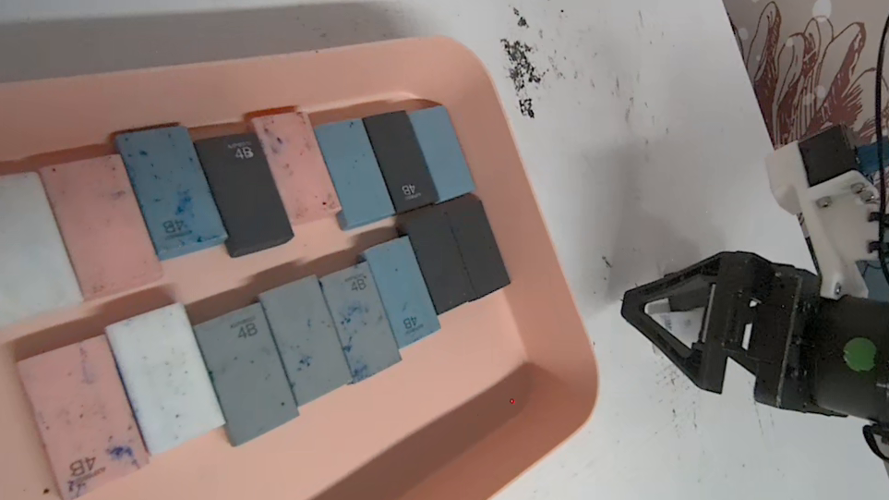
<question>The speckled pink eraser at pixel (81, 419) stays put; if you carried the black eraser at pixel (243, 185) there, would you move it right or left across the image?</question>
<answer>Left</answer>
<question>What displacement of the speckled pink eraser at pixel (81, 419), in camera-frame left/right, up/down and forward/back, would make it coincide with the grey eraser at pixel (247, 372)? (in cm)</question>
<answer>Right: 4.0 centimeters; up: 0.9 centimeters; forward: 3.2 centimeters</answer>
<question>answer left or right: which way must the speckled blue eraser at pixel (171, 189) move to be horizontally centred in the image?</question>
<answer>Right</answer>
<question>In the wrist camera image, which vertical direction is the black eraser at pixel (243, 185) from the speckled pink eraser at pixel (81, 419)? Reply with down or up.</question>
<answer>Up</answer>
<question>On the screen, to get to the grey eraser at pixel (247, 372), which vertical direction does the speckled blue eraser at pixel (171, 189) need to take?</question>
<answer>Down</answer>
